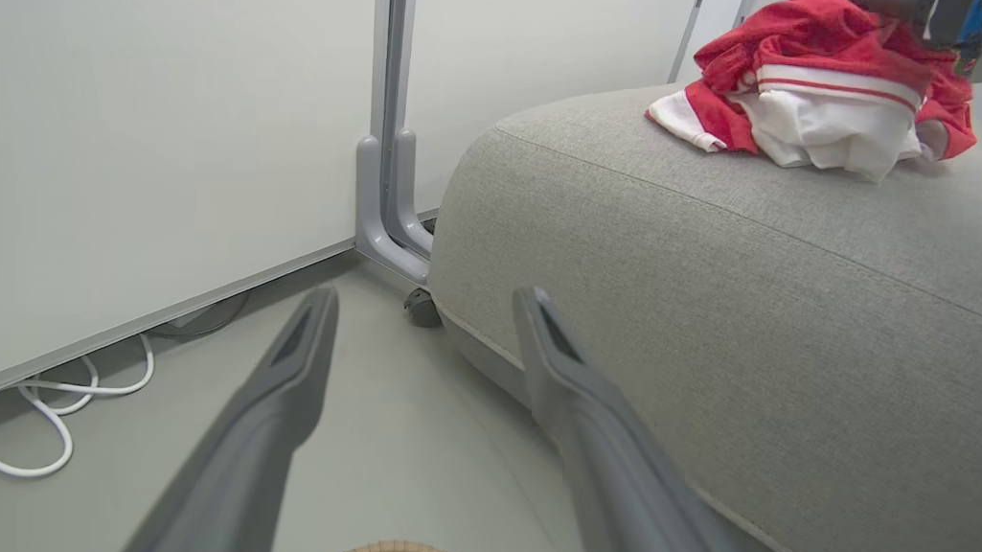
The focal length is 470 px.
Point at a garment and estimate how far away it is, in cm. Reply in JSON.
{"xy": [825, 92], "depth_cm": 32.1}
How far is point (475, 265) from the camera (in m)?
0.492
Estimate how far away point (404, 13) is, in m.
0.635
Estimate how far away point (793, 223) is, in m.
0.314
